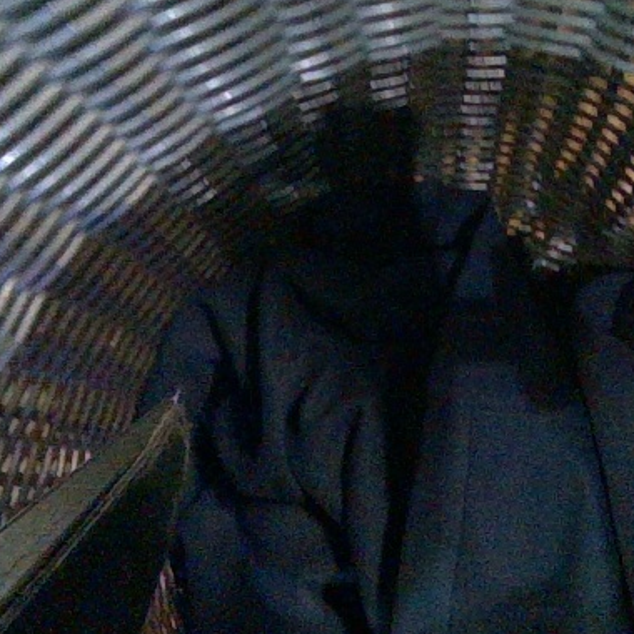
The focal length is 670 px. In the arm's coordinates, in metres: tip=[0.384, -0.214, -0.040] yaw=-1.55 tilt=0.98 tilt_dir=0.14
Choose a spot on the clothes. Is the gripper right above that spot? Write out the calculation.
Clothes: at (524, 526)
Going straight down, the gripper lands at: (490, 517)
Error right in the picture ≈ 0.013 m
Error up in the picture ≈ -0.004 m
Picture right, in the arm's axes = (cos(yaw), sin(yaw)) = (cos(-1.55), sin(-1.55)) = (0.021, -1.000)
Picture up, in the arm's axes = (-sin(yaw), cos(yaw)) = (1.000, 0.021)
Move = error right × picture right + error up × picture up = 0.013 × (0.021, -1.000) + (-0.004) × (1.000, 0.021) = (-0.004, -0.013) m
New position = tip + move = (0.384, -0.214) + (-0.004, -0.013) = (0.380, -0.227) m
Length of the move = √((-0.004)² + (-0.013)²) = 0.014 m
Lined up (within 0.02 m)? 0.014 < 0.02, so yes
